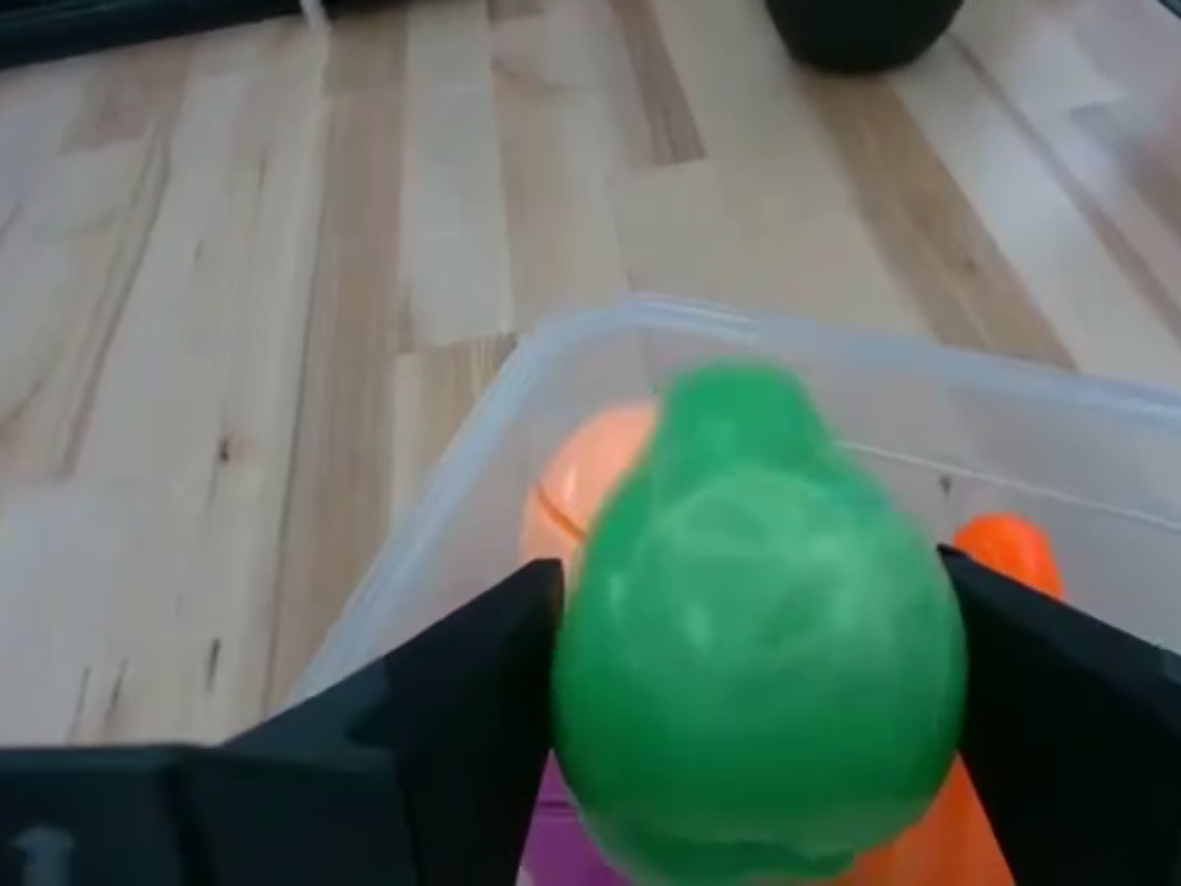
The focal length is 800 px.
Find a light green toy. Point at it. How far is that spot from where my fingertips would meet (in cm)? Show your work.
Where the fingertips would meet: pixel (738, 591), depth ≈ 11.0 cm
Light green toy: pixel (759, 665), depth ≈ 7.1 cm
Ahead = object depth - fingertip depth = 7.1 - 11.0 = -3.9 cm
Right of the fingertips ≈ -0.2 cm
Down from the fingertips ≈ 0.0 cm
Straight-line distance = √(ahead² + right² + down²) = √((-3.9)² + (-0.2)² + 0.0²) = 3.9 cm
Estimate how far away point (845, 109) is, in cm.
34.8
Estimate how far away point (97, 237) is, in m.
0.347
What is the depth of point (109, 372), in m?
0.295
